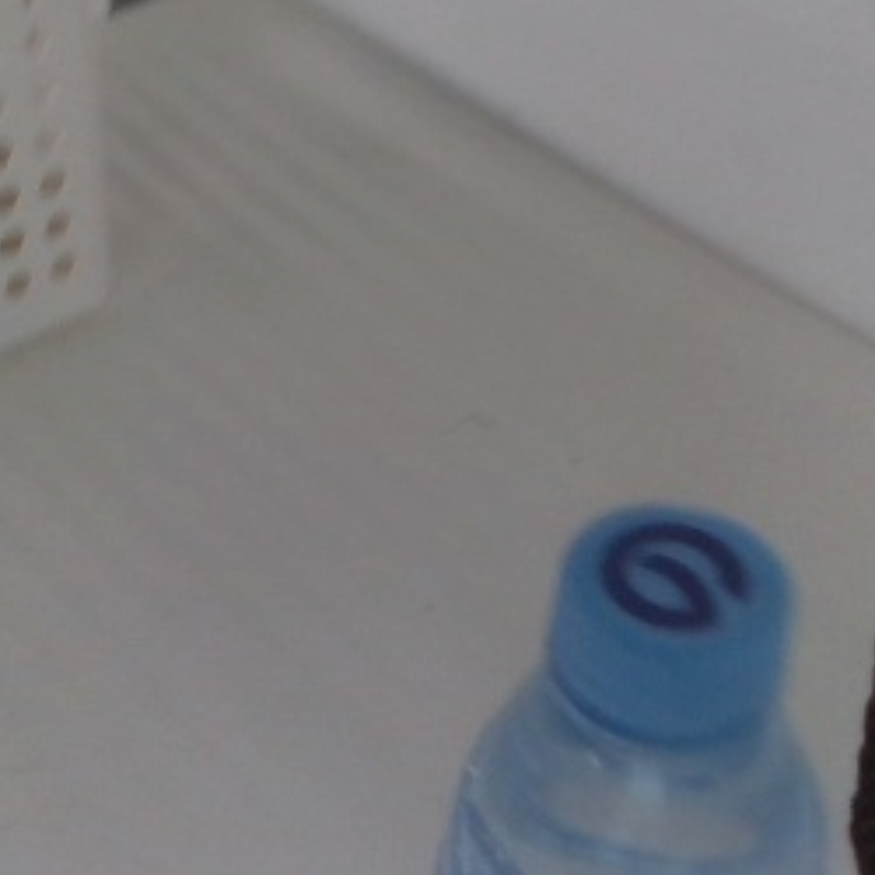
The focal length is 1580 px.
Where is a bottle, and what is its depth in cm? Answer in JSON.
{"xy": [638, 803], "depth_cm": 21.0}
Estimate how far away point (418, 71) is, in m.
0.644
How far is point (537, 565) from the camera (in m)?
0.429
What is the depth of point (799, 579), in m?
0.423
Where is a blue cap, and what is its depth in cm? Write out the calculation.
Position in the image: (677, 596)
Opposite edges: (655, 741), (684, 509)
Apparent size = sqrt((684 - 655)^2 + (741 - 509)^2) = 234 px
Actual size: about 3.0 cm
Distance = focal length * actual size / apparent size = 1580 * 3.0 / 234 = 20.3 cm
